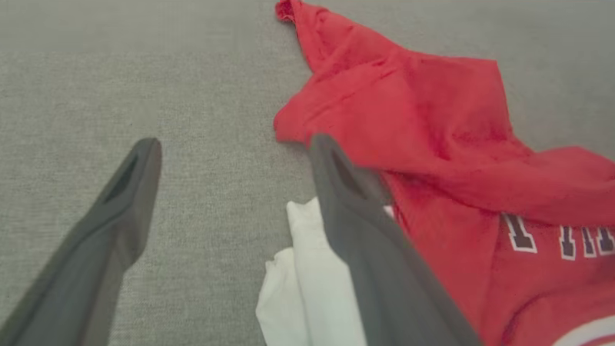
**Question:** Ranking the spot at pixel (179, 61) and the spot at pixel (486, 266) by distance from the camera, which comes out farther?
**Answer:** spot at pixel (179, 61)

**Question:** Report the depth value at the spot at pixel (541, 191). In mm, please. Leave out the unit.
**Answer:** 229

**Question:** Say which is nearer to the lens: the spot at pixel (526, 149) or the spot at pixel (481, 303).
**Answer:** spot at pixel (481, 303)

**Question:** How far does the spot at pixel (447, 180) lie from the point of view of this shot (mm)? Leave out the unit.
**Answer:** 223

**Question:** Looking at this photo, what's the depth of the spot at pixel (299, 257) (mm)? Leave out the unit.
**Answer:** 204

**Question:** What's the as-the-crow-flies distance from the spot at pixel (179, 61) to the spot at pixel (299, 257) (mm)? Leave out the unit.
**Answer:** 187

